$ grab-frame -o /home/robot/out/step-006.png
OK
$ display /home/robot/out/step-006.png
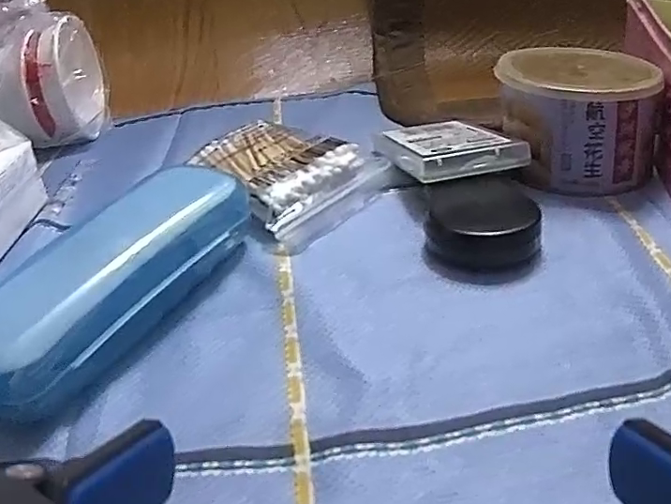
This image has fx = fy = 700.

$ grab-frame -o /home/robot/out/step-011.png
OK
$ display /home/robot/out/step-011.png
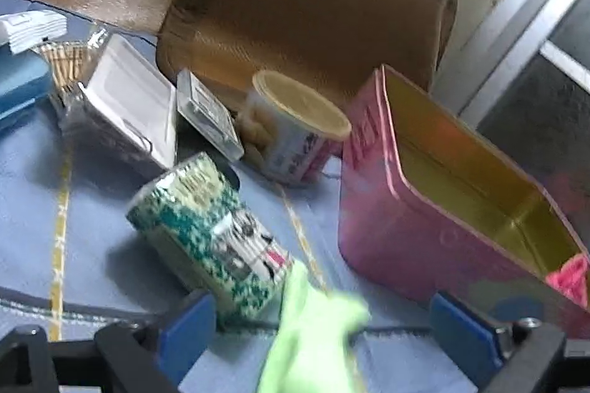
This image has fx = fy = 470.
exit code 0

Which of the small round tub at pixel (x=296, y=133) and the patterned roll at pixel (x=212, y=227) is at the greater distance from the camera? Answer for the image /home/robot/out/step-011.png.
the small round tub
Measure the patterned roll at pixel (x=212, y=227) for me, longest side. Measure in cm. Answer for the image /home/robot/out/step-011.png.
approx. 7.6cm
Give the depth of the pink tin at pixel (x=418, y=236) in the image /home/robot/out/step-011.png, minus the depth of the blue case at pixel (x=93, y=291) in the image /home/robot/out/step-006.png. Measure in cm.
7.9cm
